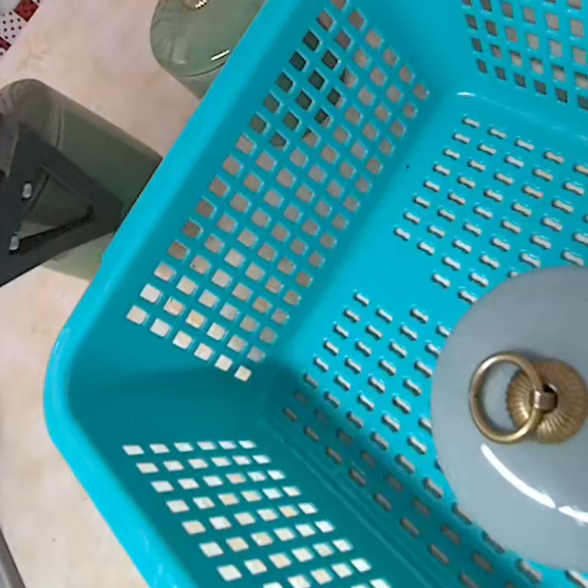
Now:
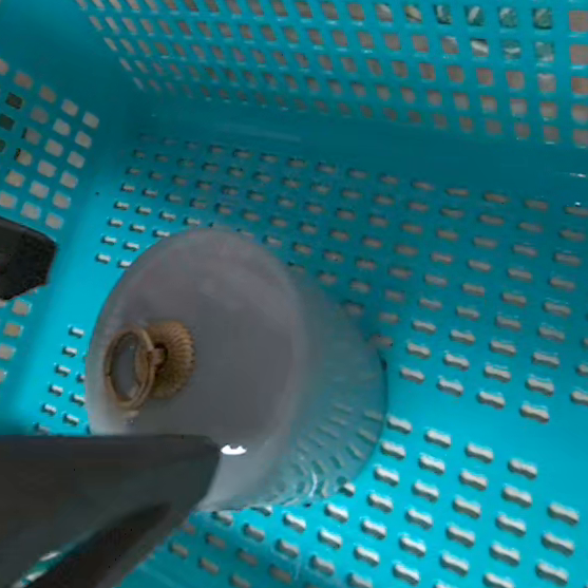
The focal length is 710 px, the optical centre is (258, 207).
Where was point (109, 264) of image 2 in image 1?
[408, 243]
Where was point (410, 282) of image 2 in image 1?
out of view
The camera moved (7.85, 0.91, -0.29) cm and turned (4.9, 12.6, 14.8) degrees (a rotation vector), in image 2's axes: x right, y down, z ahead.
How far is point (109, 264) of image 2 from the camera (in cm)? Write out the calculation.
In image 1: (408, 243)
Lens distortion: small
Corrected for the turn = (408, 243) rotated by (-4.9, -12.6, -14.8) degrees = (264, 283)
Shift in x = 264 − 109 = 155 px
Pixels from centre = 264 − 258 = 6 px
Depth = (focal length × move right − pixels from centre × move ahead) ÷ shift = (710 × 7.85 − 6 × (-0.29)) ÷ 155 = (5573.5 − (-1.74)) ÷ 155 = 5575.24 ÷ 155 = 36.0 cm
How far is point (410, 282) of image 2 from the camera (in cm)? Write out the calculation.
In image 1: out of view, so can't triangulate
Depth by eye ≈ 28.7 cm
